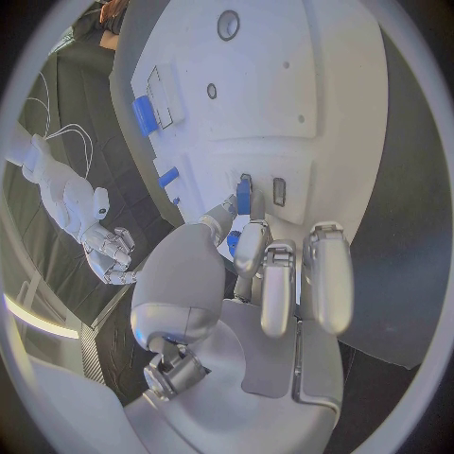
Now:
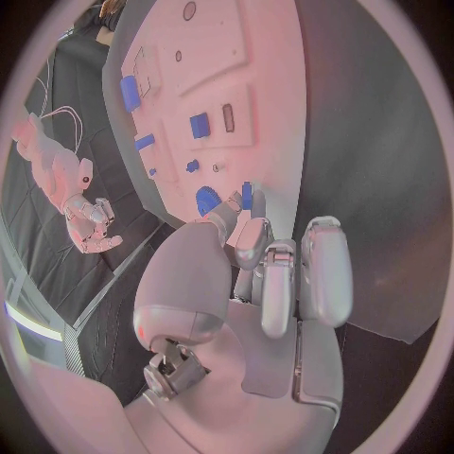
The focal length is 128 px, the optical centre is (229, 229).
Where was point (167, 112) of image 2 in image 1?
[195, 150]
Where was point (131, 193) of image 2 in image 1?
[147, 197]
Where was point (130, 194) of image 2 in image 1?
[145, 199]
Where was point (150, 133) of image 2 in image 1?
[173, 167]
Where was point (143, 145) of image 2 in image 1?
[166, 181]
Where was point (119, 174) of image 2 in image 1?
[134, 180]
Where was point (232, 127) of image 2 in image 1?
[282, 202]
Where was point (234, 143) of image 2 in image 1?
[281, 216]
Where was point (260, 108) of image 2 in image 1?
[317, 192]
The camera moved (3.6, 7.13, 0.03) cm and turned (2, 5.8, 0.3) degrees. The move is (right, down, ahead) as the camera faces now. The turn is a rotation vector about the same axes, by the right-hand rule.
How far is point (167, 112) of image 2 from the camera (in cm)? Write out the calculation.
Match in image 1: (195, 150)
Lens distortion: too large to triangulate
Estimated depth ≈ 16.5 cm
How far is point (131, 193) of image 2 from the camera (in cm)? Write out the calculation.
Match in image 1: (147, 197)
Lens distortion: too large to triangulate
Estimated depth ≈ 97.6 cm
